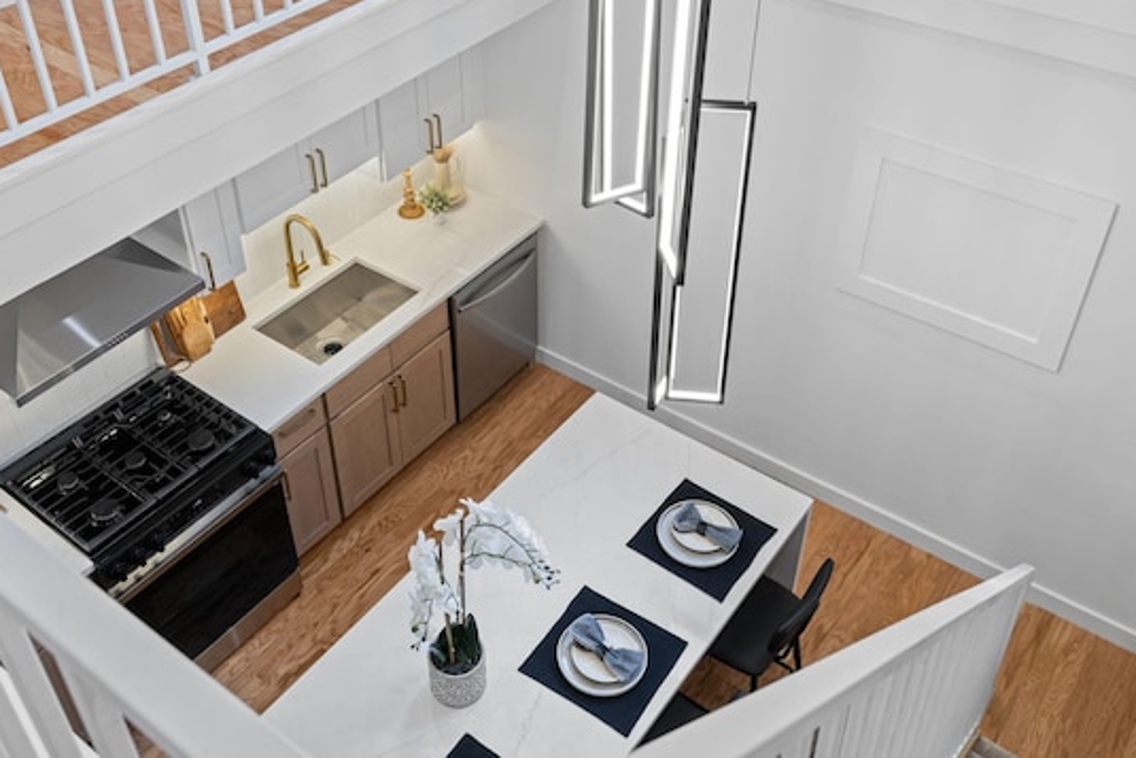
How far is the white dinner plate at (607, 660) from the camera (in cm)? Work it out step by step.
Endpoints: (555, 655), (648, 655)
True size ≈ 30.2 cm
Size in the image = 648 − 555 = 93 px
Focal length ≈ 1150 px
Depth = focal length × true size ÷ size in the image = 1150 × 30.2 ÷ 93 = 373.4 cm
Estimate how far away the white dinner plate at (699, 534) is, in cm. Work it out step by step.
Endpoints: (656, 533), (744, 533)
True size ≈ 31.7 cm
Size in the image = 744 − 656 = 88 px
Depth = focal length × true size ÷ size in the image = 1150 × 31.7 ÷ 88 = 414.3 cm
